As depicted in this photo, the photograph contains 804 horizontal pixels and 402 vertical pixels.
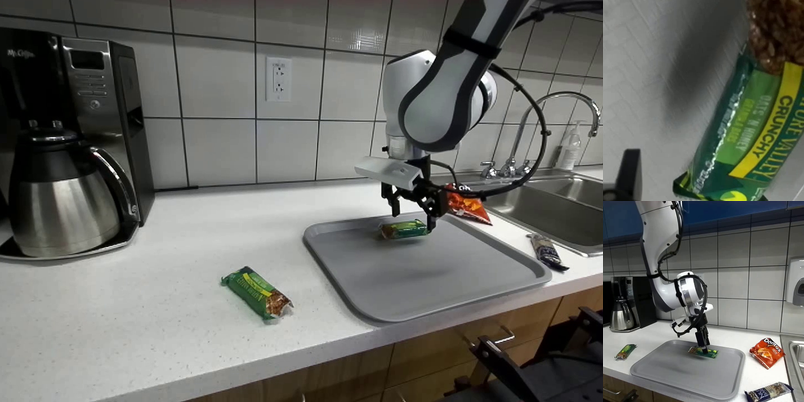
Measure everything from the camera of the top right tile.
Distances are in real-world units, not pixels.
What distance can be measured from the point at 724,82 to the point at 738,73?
0.85 inches

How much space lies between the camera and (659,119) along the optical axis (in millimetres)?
187

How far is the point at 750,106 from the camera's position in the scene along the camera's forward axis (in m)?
0.16

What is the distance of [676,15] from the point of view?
0.16 m

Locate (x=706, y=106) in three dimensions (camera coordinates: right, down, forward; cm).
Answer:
(0.1, 0.3, 18.3)

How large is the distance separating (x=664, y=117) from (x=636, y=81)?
0.03 m

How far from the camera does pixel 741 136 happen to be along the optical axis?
0.544 ft

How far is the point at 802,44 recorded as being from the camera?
143mm

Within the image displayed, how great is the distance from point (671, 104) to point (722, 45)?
0.04 meters

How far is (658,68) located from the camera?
0.17m

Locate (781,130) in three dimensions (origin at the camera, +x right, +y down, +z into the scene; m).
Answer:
(0.036, 0.014, 0.164)

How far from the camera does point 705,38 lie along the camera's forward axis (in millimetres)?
163

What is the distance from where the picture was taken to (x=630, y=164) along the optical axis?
136mm

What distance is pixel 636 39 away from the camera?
0.16m

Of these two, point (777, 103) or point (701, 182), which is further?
point (701, 182)

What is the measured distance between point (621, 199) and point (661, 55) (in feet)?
0.27

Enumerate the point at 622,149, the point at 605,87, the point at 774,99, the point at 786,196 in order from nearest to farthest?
the point at 774,99 < the point at 605,87 < the point at 622,149 < the point at 786,196

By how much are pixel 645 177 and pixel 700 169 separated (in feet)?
0.14

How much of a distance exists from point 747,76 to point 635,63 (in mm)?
55

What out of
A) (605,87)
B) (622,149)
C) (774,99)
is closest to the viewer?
(774,99)

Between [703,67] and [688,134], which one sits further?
[688,134]

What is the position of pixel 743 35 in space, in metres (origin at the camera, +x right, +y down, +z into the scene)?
(0.018, -0.029, 0.163)
